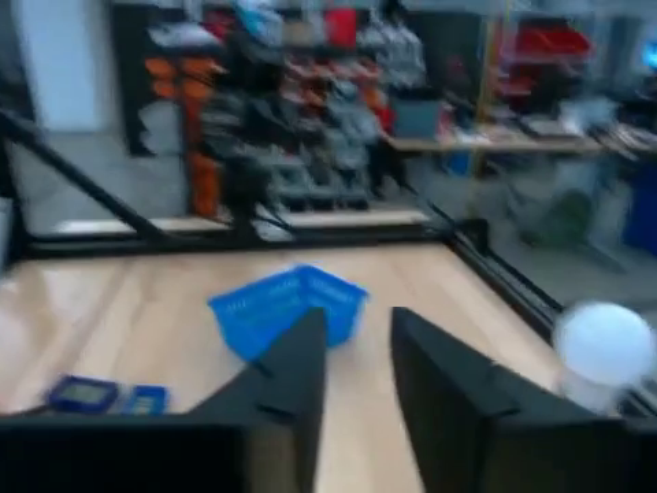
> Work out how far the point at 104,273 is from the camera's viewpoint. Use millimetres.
About 661 millimetres from the camera.
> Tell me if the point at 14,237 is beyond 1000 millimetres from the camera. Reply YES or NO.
NO
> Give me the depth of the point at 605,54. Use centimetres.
It's 375.3 centimetres away.
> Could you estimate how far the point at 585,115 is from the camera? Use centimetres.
244.6 centimetres from the camera.
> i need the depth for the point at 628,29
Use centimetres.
372.0 centimetres, roughly.
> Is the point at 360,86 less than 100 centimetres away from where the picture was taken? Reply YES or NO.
NO
